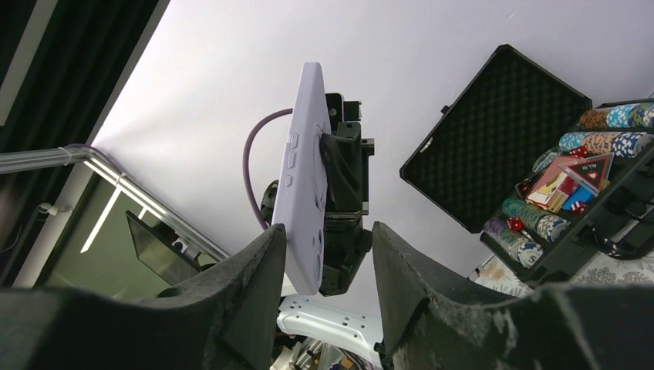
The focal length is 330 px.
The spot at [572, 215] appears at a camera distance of 48.3 cm.
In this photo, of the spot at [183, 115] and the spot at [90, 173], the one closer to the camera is the spot at [183, 115].
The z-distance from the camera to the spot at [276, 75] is 76.3 cm.
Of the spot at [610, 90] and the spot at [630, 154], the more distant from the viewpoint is the spot at [610, 90].
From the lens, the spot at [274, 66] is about 75.9 cm away.
